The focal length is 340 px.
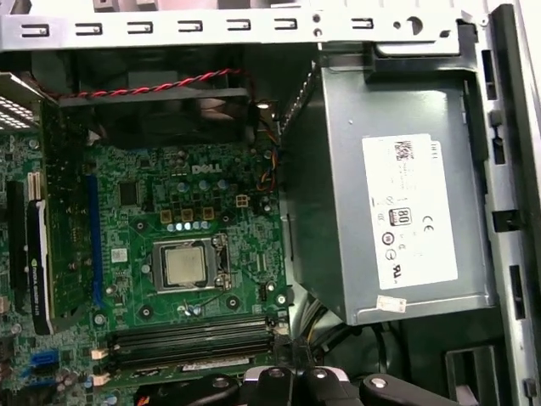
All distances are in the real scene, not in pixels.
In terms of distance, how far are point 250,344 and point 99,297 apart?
13.4cm

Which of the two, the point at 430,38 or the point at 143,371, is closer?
the point at 430,38

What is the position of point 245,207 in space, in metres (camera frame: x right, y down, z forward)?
(-0.022, 0.004, 0.305)

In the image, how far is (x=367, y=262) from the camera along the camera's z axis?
0.168 metres

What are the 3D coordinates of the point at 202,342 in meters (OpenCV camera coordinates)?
(-0.059, 0.122, 0.291)

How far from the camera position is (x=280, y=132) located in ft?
1.012

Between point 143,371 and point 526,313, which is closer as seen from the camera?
point 526,313

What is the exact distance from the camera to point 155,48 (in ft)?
0.502

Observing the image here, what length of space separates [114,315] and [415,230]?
0.252 m

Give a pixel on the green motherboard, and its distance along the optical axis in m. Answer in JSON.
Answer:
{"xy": [127, 238], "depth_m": 0.292}

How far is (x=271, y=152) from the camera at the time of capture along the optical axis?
307 mm

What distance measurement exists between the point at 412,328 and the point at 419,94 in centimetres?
20.5

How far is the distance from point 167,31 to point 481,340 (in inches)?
8.95

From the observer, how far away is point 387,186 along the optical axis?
0.171m

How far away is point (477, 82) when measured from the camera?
0.563 ft

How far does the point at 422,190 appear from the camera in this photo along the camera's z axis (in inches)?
6.79

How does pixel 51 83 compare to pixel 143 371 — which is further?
pixel 143 371

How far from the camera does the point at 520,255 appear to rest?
0.167m
